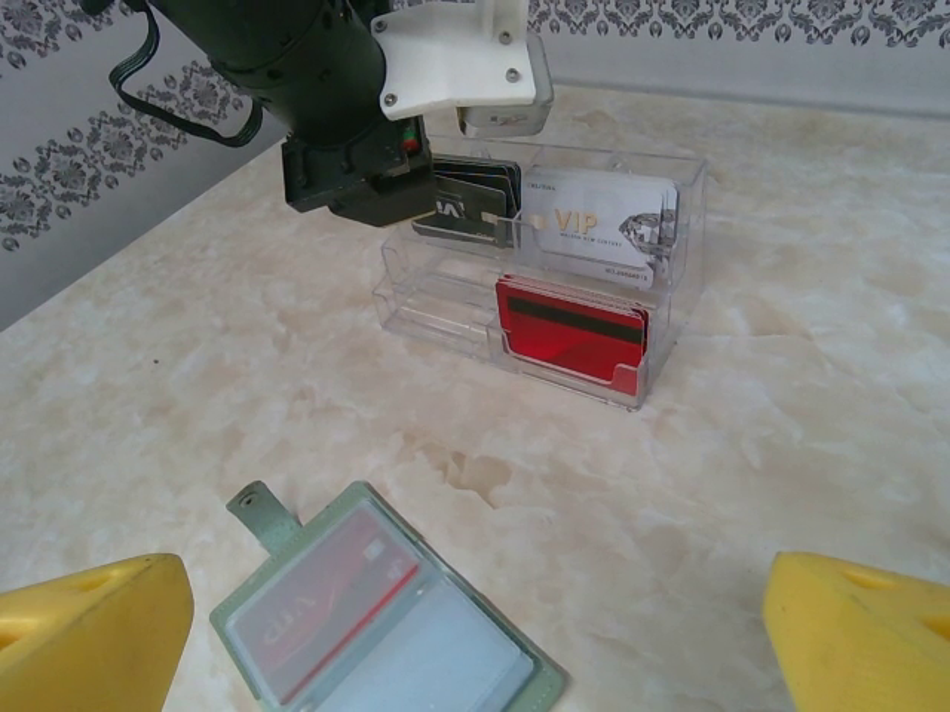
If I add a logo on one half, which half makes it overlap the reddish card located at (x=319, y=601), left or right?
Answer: left
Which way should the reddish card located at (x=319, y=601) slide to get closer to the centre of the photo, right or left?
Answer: right
